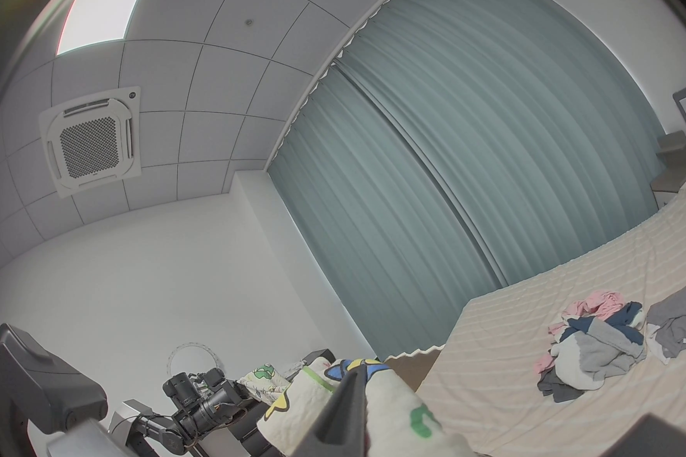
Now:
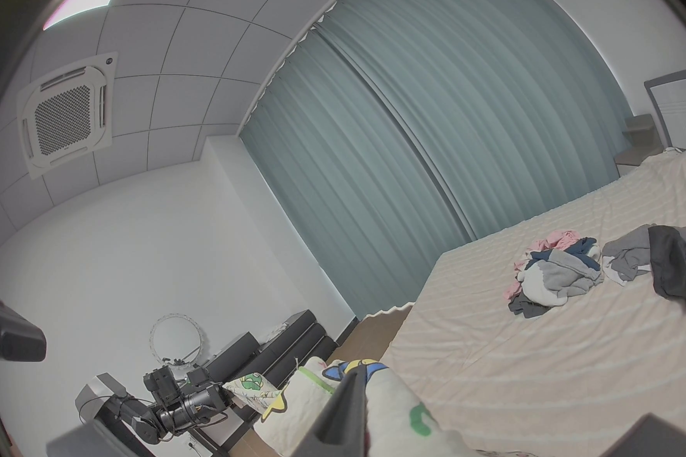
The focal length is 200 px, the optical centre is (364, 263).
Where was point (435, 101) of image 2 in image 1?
[459, 135]
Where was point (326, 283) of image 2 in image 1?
[348, 321]
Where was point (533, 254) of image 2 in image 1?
[570, 321]
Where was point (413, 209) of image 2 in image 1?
[438, 251]
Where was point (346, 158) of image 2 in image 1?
[369, 196]
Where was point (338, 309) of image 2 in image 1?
[359, 349]
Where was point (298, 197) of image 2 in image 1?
[321, 234]
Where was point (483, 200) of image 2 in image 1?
[514, 241]
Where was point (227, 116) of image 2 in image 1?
[254, 152]
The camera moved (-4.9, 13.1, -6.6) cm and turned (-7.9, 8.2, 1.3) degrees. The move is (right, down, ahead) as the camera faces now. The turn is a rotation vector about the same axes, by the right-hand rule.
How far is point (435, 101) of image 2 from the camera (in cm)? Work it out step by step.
Match in image 1: (459, 135)
Lens distortion: too large to triangulate
Estimated depth ≈ 116.5 cm
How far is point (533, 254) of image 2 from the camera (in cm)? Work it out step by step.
Match in image 1: (570, 321)
Lens distortion: too large to triangulate
Estimated depth ≈ 60.2 cm
